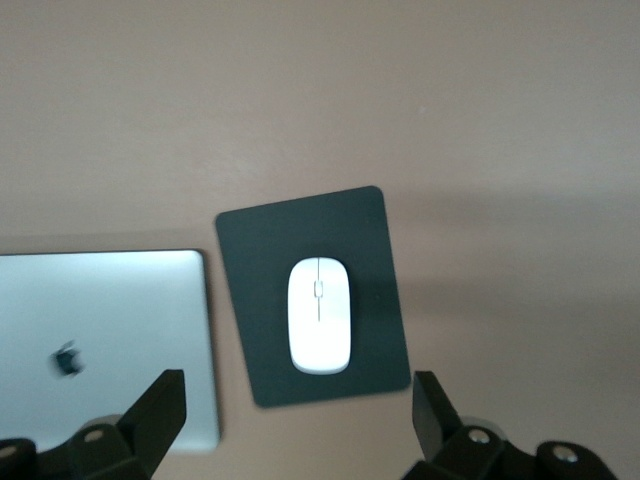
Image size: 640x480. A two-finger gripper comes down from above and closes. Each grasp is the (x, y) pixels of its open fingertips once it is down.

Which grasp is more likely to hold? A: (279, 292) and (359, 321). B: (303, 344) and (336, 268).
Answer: A

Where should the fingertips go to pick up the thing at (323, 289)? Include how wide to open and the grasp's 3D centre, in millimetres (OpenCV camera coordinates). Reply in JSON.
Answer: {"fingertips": [[279, 316], [360, 315]], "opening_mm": 78, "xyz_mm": [-3, 68, 370]}

